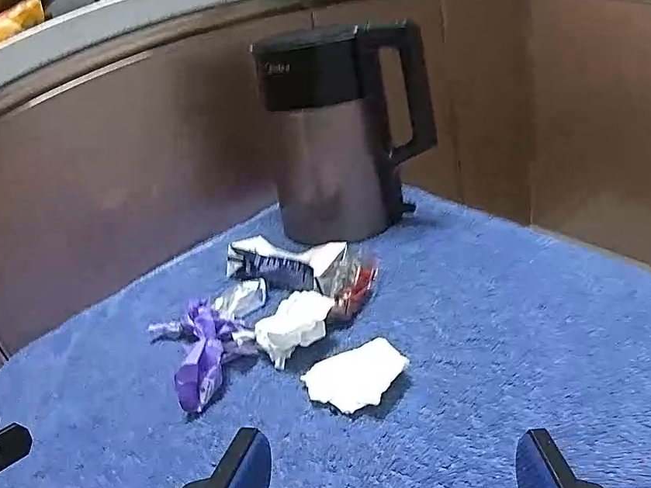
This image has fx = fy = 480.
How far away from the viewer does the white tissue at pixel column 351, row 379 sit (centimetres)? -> About 34.9 centimetres.
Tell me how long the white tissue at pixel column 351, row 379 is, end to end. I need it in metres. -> About 0.078 metres.
